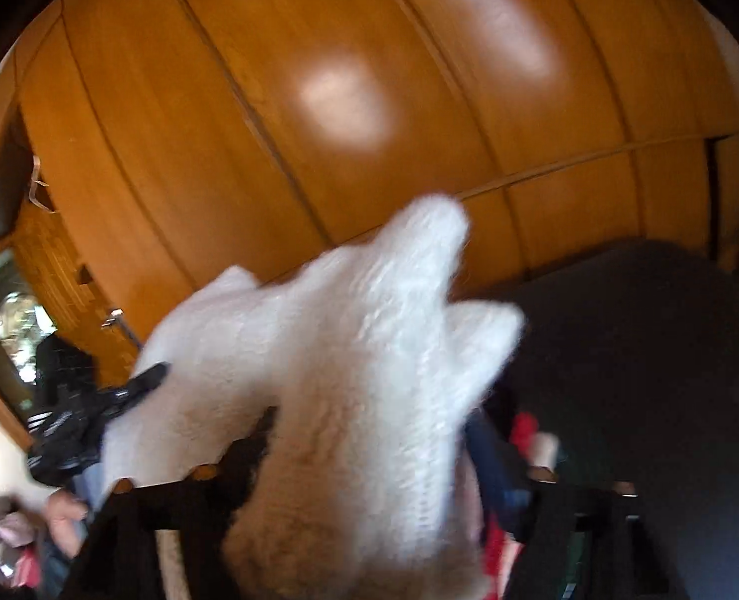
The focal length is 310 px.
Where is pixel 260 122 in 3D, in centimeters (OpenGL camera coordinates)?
(-23.3, 38.8, -55.8)

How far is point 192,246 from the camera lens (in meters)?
0.707

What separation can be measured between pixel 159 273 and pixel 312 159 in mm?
556

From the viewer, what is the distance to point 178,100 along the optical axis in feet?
1.692

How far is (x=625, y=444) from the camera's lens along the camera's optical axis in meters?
0.236

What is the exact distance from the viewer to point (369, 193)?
62.5 centimetres

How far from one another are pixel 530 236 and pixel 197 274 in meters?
0.833

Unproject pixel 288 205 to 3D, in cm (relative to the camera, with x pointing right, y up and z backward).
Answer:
(-17.7, 21.2, -64.9)

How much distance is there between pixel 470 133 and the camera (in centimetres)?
54.1

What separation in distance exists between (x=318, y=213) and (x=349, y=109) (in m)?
0.239

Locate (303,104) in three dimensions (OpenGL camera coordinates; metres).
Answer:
(-0.136, 0.409, -0.538)

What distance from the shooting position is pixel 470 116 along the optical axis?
523mm

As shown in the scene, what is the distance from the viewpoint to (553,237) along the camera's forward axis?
59.7cm

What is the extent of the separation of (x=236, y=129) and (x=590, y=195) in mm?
793

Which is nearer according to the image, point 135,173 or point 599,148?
point 599,148

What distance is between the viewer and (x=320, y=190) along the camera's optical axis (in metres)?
0.630

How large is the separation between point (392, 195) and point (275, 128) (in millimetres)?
294

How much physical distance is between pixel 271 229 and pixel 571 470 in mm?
715

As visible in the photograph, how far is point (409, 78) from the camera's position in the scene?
49.8cm

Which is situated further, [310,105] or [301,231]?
[301,231]
